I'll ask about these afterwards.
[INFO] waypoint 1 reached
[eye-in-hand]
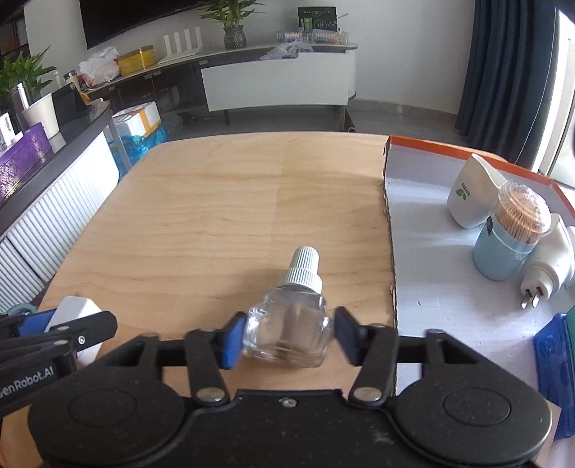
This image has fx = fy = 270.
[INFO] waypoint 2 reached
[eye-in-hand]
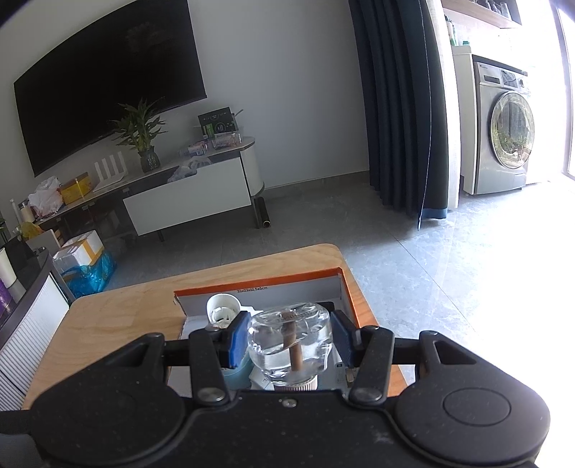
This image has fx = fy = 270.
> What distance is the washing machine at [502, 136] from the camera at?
Approximately 1051 mm.
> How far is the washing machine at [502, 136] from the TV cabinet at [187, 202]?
About 1716 mm.
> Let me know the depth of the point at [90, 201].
Roughly 1122 mm from the viewpoint.
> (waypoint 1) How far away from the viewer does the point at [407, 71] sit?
Looks like 1126 mm.
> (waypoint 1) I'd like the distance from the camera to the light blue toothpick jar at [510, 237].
I'd estimate 136 mm.
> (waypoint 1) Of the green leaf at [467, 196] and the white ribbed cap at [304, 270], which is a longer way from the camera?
The green leaf is more distant.
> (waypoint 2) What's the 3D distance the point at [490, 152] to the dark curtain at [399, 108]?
About 664 mm, straight-line.
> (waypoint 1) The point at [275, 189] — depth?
The depth is 254 mm.
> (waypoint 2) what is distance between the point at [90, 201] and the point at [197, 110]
768 mm or so.
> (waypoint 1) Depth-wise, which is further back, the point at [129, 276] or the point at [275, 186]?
I think the point at [275, 186].
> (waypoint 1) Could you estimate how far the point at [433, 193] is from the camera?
It's roughly 236 mm from the lens.
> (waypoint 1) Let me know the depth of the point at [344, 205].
It's about 233 mm away.
